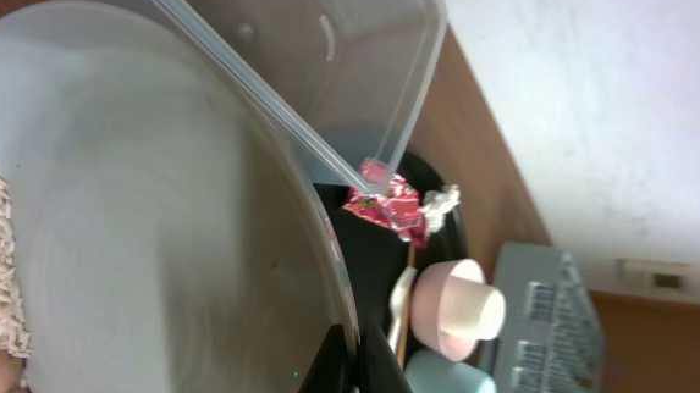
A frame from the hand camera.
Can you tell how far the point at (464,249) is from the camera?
52.8 centimetres
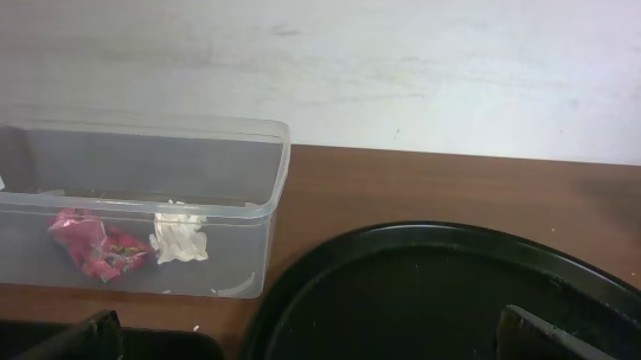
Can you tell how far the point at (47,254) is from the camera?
30.4 centimetres
